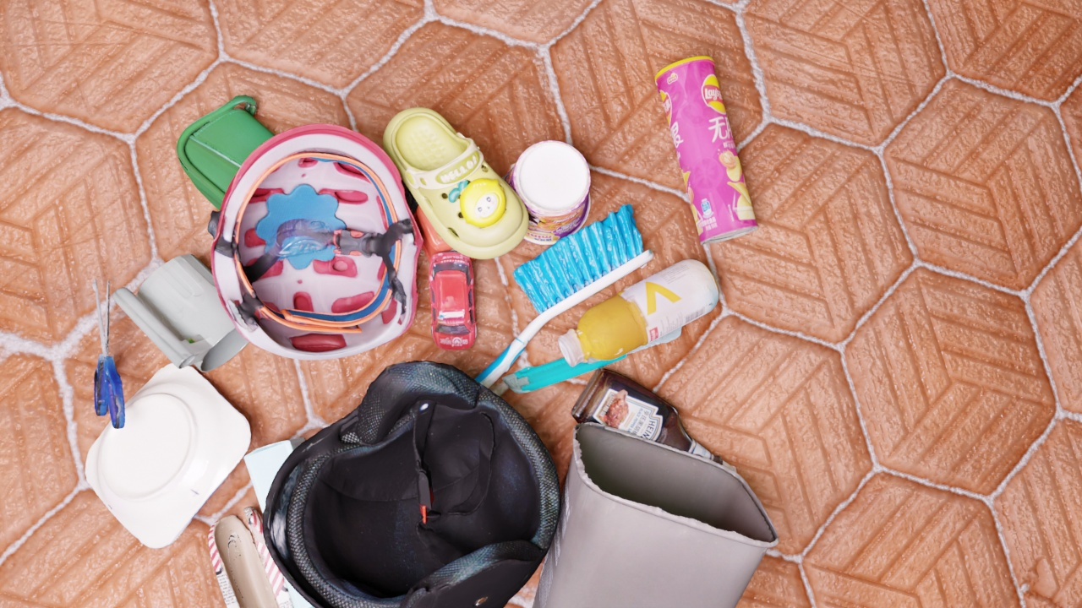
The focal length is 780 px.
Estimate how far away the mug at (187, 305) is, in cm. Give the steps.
Edge pixels: (154, 270), (212, 370)
True size parallel to the image plane ≈ 12.2 cm
Size in pixels = √((212 − 154)² + (370 − 270)²) = 116 px
Distance from the camera = focal length × true size / size in pixels = 780 × 12.2 / 116 = 82.0 cm
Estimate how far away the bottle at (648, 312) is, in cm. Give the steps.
Edge pixels: (561, 353), (714, 277)
True size parallel to the image plane ≈ 19.3 cm
Size in pixels = √((714 − 561)² + (353 − 277)²) = 171 px
Distance from the camera = focal length × true size / size in pixels = 780 × 19.3 / 171 = 88.0 cm
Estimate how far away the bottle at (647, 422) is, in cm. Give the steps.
Edge pixels: (572, 416), (722, 459)
True size parallel to the image plane ≈ 17.8 cm
Size in pixels = √((722 − 572)² + (459 − 416)²) = 156 px
Distance from the camera = focal length × true size / size in pixels = 780 × 17.8 / 156 = 89.0 cm
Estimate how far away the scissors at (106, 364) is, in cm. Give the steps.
Edge pixels: (108, 283), (109, 414)
True size parallel to the image plane ≈ 13.7 cm
Size in pixels = √((109 − 108)² + (414 − 283)²) = 131 px
Distance from the camera = focal length × true size / size in pixels = 780 × 13.7 / 131 = 81.6 cm
